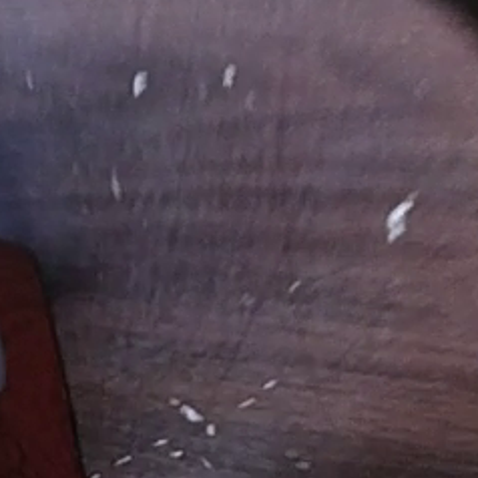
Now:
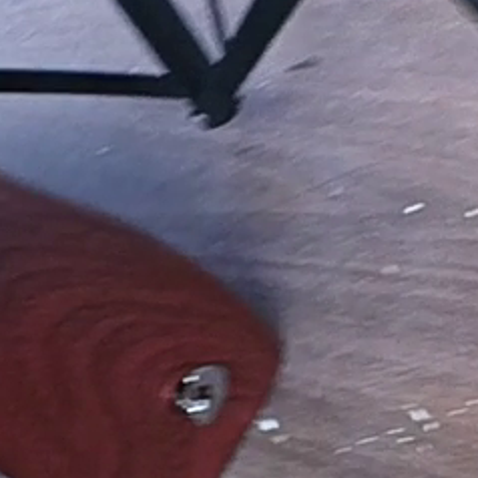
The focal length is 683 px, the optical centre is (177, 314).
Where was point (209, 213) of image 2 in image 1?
out of view
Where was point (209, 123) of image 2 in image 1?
out of view
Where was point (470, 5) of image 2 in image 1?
out of view
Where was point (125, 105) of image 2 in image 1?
out of view
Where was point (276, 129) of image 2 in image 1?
out of view
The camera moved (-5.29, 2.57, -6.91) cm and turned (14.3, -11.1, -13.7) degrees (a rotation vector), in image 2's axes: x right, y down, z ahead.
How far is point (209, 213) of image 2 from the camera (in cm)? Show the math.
Same point in image 1: out of view, so can't triangulate
Depth by eye ≈ 27.2 cm
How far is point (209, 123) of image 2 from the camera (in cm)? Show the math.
Same point in image 1: out of view, so can't triangulate
Depth by eye ≈ 26.8 cm
